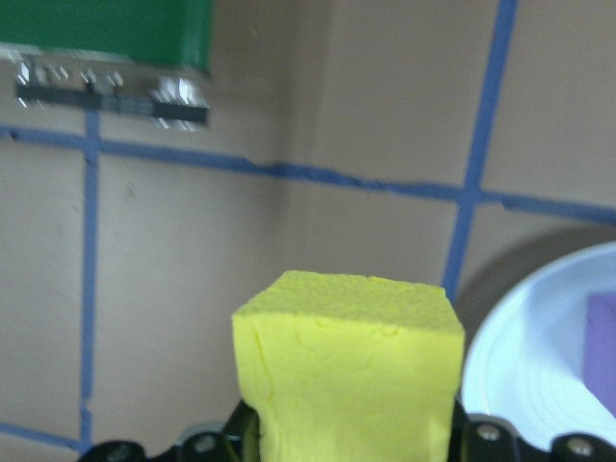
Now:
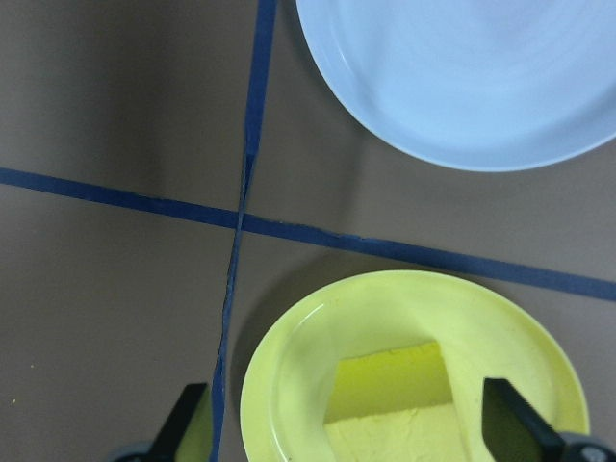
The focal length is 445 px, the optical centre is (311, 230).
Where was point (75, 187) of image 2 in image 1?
out of view
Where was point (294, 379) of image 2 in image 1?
out of view
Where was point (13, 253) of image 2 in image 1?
out of view
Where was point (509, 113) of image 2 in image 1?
out of view
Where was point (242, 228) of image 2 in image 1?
out of view
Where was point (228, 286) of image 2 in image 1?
out of view
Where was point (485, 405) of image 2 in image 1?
on the gripper
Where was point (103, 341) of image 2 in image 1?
out of view
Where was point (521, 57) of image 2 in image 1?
out of view
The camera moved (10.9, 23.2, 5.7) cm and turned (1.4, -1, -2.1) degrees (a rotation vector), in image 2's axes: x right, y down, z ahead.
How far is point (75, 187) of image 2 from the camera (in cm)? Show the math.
Same point in image 1: out of view, so can't triangulate
Estimated depth ≈ 27.0 cm
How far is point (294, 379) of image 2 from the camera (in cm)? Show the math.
Same point in image 1: out of view, so can't triangulate
Estimated depth ≈ 25.8 cm
